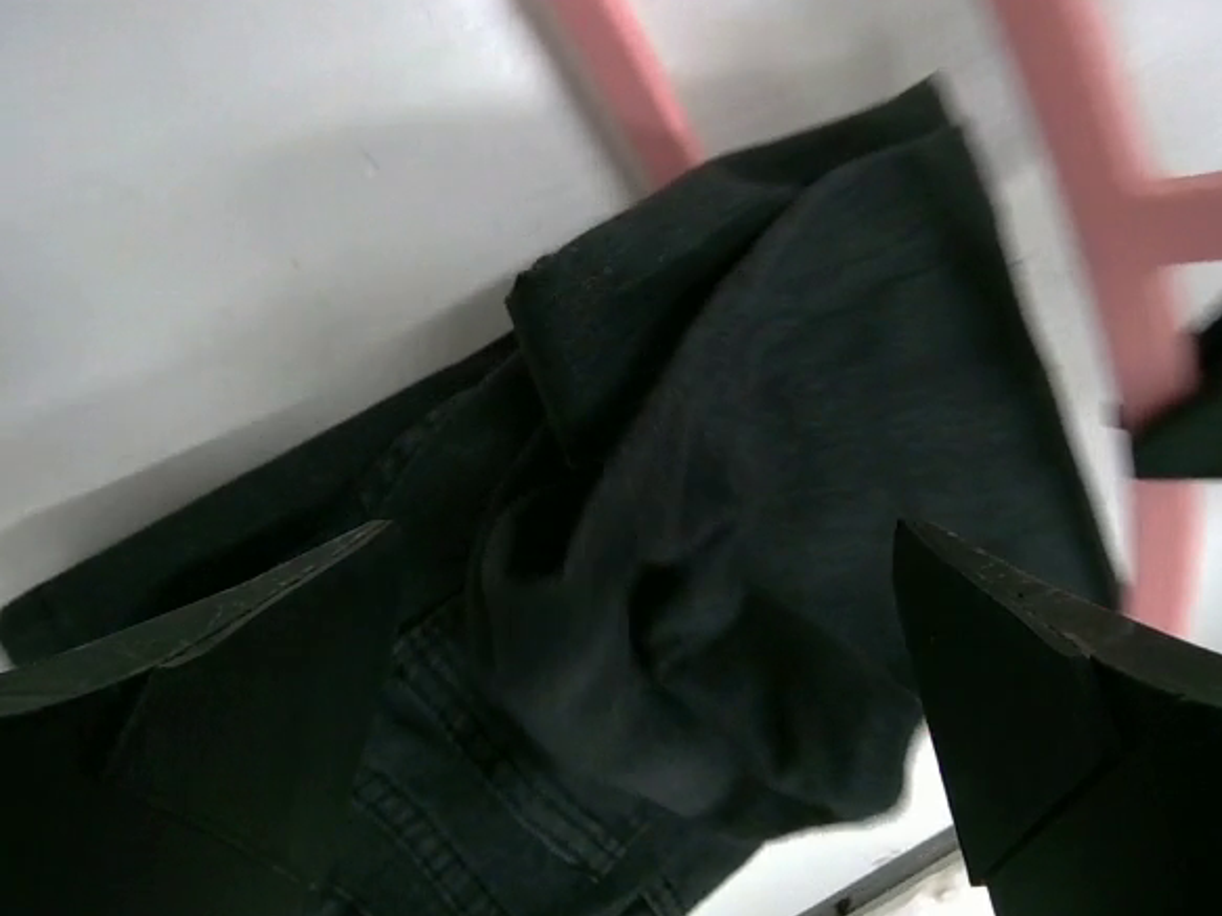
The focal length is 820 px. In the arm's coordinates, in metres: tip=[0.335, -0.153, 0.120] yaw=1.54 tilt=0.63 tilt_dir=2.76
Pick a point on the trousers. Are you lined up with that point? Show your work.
Trousers: at (713, 525)
Where the gripper would land if lowered vertically: (614, 481)
Offset right in the image ~ 0.027 m
Offset up in the image ~ -0.019 m
Image right, in the arm's axes = (cos(yaw), sin(yaw)) = (cos(1.54), sin(1.54)) = (0.031, 1.000)
Image up, in the arm's axes = (-sin(yaw), cos(yaw)) = (-1.000, 0.031)
Move = offset right * image right + offset up * image up = 0.027 * (0.031, 1.000) + (-0.019) * (-1.000, 0.031) = (0.020, 0.026) m
Goal = tip + move = (0.335, -0.153) + (0.020, 0.026) = (0.355, -0.127) m
Length of the move = sqrt(0.020**2 + 0.026**2) = 0.033 m
Lined up (within 0.02 m)? 0.033 >= 0.02, so no
